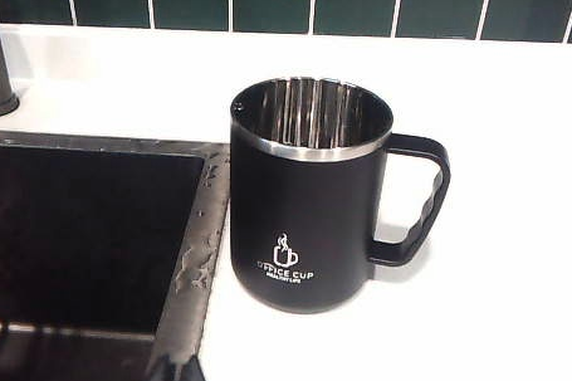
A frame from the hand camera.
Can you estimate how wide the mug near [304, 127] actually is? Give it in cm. 11.0 cm.
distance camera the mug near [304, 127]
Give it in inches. 13.2 in.
